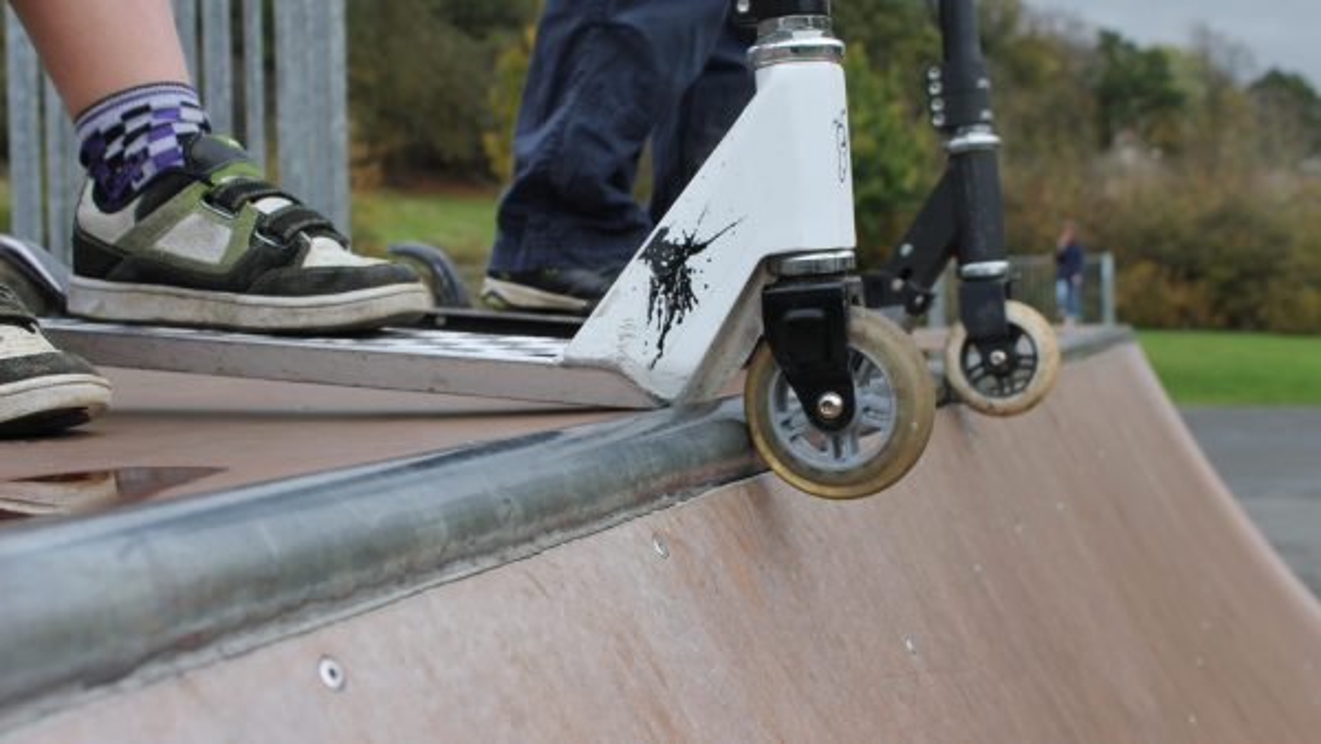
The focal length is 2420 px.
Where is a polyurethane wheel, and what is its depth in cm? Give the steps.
Location: (866, 432)
Edges: (762, 456), (930, 377)
Span in pixels = √((930 − 762)² + (456 − 377)²) = 186 px
Actual span ≈ 10.1 cm
Distance from the camera = focal length × actual span / span in pixels = 2420 × 10.1 / 186 = 131.4 cm
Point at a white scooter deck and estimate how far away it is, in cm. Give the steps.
Location: (359, 359)
Edges: (47, 333), (659, 403)
Span in pixels = √((659 − 47)² + (403 − 333)²) = 616 px
Actual span ≈ 37.1 cm
Distance from the camera = focal length × actual span / span in pixels = 2420 × 37.1 / 616 = 145.8 cm
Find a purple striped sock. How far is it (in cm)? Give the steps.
Location: (137, 137)
Edges: (89, 177), (192, 89)
Span in pixels = √((192 − 89)² + (177 − 89)²) = 135 px
Actual span ≈ 8.5 cm
Distance from the camera = focal length × actual span / span in pixels = 2420 × 8.5 / 135 = 152.4 cm
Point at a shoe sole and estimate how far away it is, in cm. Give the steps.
Location: (249, 309)
Edges: (69, 304), (426, 309)
Span in pixels = √((426 − 69)² + (309 − 304)²) = 357 px
Actual span ≈ 22.1 cm
Distance from the camera = focal length × actual span / span in pixels = 2420 × 22.1 / 357 = 149.8 cm
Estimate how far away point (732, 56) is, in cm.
217.6
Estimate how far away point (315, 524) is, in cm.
98.7
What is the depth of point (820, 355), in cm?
131.9
